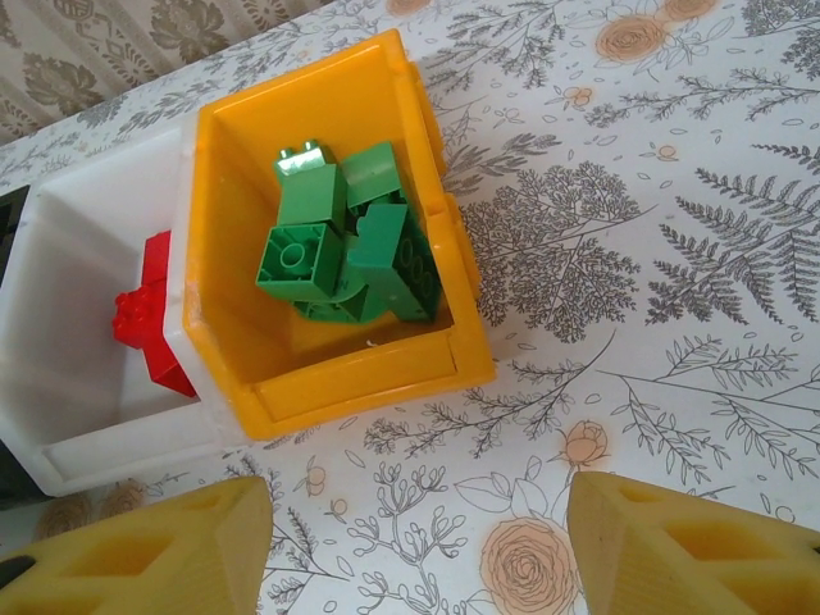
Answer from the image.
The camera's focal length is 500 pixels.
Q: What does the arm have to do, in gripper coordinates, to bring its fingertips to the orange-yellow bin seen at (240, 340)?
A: 8.1 cm to the left / 4.1 cm down / 13.5 cm forward
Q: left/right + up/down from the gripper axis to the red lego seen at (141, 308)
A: 16.4 cm to the left / 5.6 cm down
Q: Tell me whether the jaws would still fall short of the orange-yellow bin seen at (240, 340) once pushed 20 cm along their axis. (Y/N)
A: N
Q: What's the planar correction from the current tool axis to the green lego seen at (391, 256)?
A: 1.0 cm to the left / 0.2 cm up
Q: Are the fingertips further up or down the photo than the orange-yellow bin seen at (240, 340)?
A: Down
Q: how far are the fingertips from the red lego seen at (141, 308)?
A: Roughly 26.8 cm
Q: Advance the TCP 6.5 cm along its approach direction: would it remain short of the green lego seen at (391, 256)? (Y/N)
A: Y
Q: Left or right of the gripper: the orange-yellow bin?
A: Left
